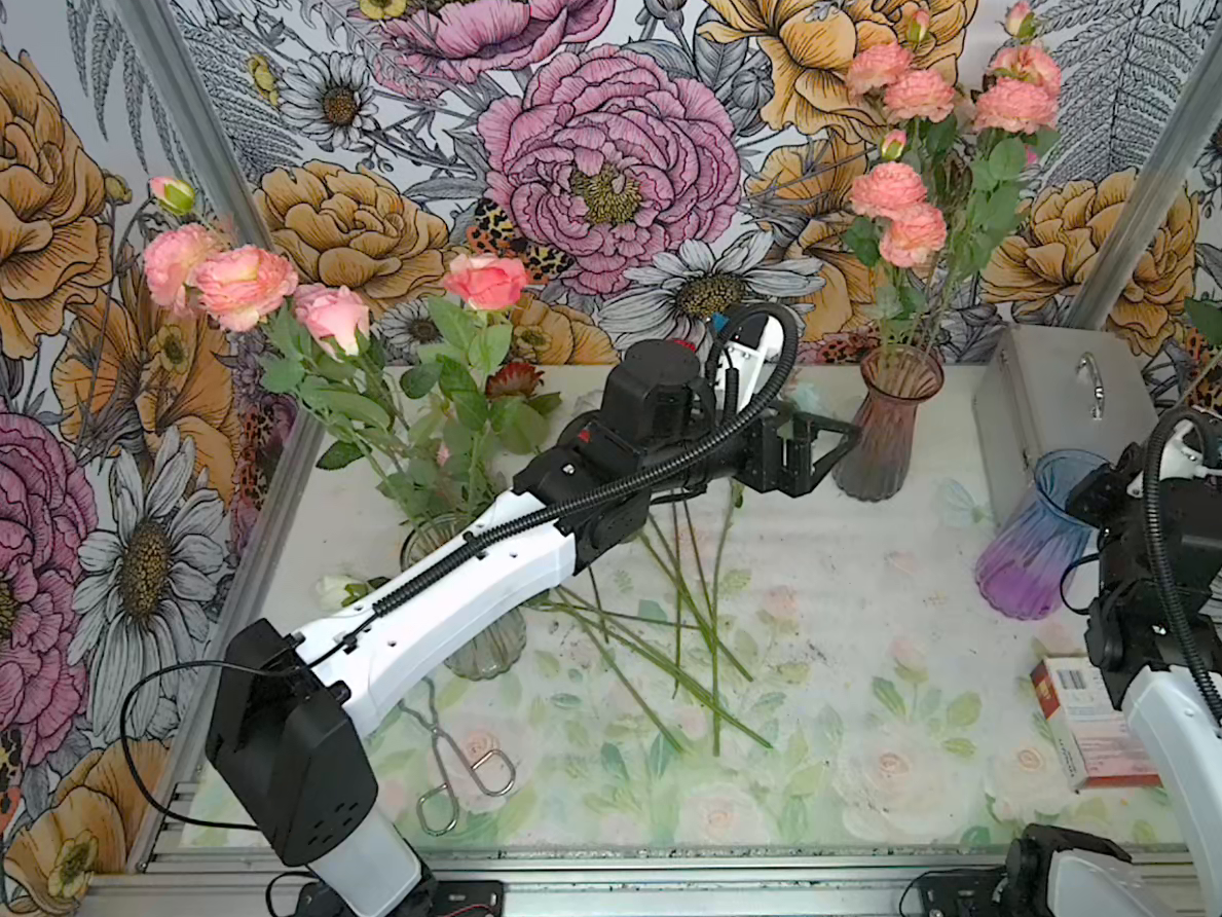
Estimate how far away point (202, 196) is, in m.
0.979
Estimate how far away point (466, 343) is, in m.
0.757
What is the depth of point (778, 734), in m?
0.875
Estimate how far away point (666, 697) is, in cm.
90.3
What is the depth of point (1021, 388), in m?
1.012
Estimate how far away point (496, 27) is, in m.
0.881
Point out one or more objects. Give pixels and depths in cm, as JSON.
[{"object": "pink rose stem bunch", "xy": [315, 337], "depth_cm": 66.6}, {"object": "clear glass vase", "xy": [494, 654], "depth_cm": 90.2}, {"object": "dark pink glass vase", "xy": [894, 377], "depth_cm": 98.2}, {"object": "grey metal box", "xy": [1031, 397], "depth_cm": 99.5}, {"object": "metal scissors", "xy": [437, 813], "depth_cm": 82.5}]
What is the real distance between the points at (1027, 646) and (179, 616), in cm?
101.8
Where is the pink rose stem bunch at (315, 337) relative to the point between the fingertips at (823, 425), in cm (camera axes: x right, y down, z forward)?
-44.2, -7.4, -4.0
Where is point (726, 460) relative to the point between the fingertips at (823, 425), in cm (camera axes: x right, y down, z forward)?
-9.5, 3.0, -7.2
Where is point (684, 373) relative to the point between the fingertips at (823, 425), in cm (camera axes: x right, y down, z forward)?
-13.1, -3.4, -14.7
